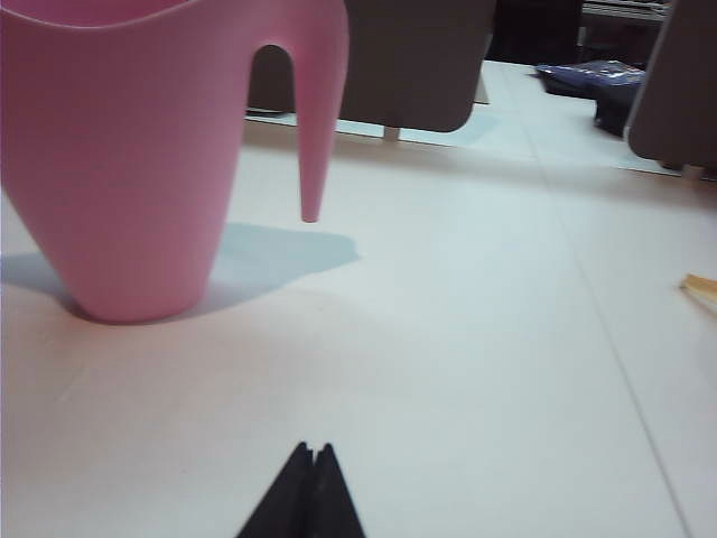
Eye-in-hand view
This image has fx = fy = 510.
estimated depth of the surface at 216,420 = 0.277m
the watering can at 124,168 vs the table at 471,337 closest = the watering can
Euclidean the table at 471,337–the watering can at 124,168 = 0.241m
